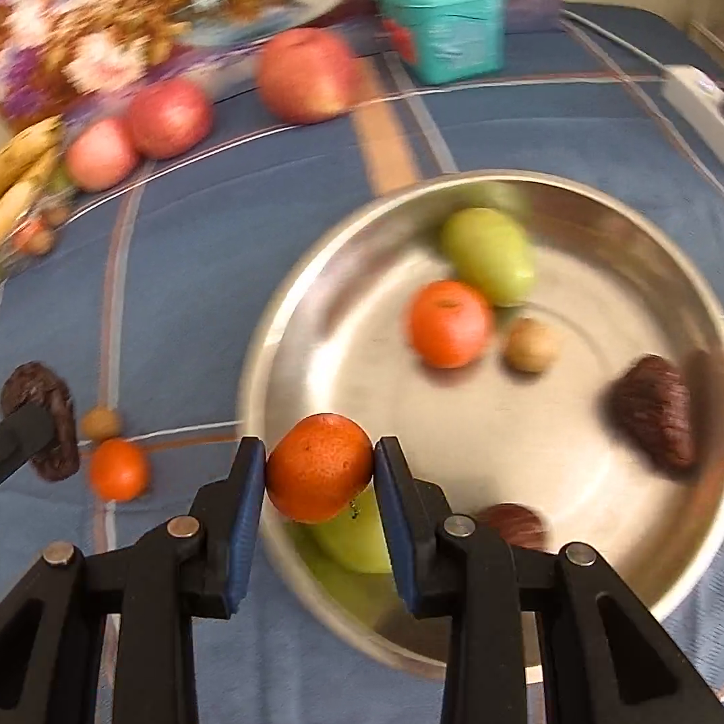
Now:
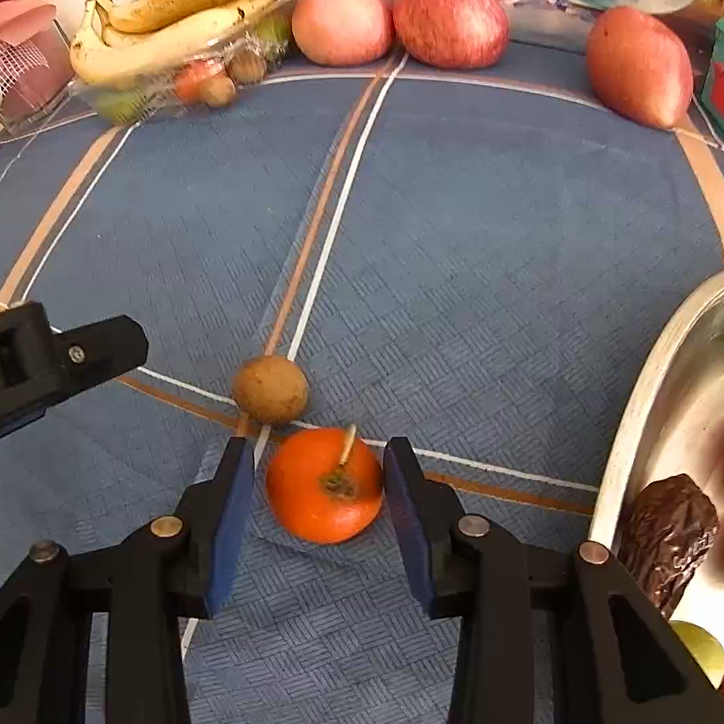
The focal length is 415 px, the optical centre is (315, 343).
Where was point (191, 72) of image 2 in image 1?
[19, 237]
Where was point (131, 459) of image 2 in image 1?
[57, 497]
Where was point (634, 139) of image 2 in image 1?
[308, 143]
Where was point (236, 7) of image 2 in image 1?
[30, 176]
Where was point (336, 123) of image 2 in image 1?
[110, 241]
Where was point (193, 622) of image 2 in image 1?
hidden
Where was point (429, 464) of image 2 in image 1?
[181, 435]
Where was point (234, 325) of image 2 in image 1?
[84, 398]
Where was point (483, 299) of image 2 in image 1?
[197, 326]
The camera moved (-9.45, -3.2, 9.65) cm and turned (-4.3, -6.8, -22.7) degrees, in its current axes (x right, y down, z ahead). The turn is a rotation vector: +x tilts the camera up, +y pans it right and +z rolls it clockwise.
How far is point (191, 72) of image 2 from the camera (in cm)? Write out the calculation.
Same point in image 1: (19, 237)
Lens distortion: too large to triangulate
Estimated depth ~ 23.6 cm
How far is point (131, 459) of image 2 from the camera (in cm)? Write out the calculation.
Same point in image 1: (57, 497)
Lens distortion: too large to triangulate
Estimated depth ~ 16.0 cm
